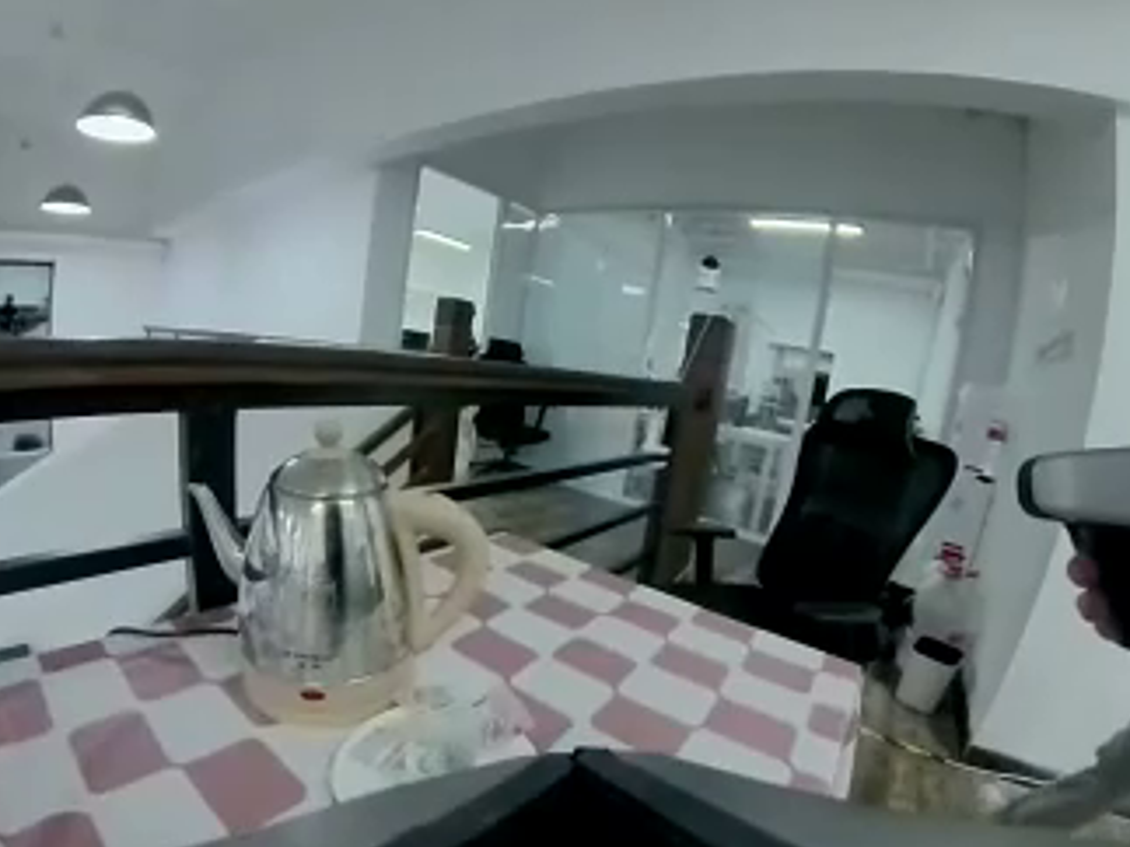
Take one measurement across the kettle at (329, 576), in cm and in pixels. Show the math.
Real size ~ 20.6 cm
Edges: (239, 620), (462, 512)
Apparent size = sqrt((462 - 239)**2 + (620 - 512)**2) = 248 px
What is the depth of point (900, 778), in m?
1.34
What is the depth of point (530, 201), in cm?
403.5
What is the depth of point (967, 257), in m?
2.72
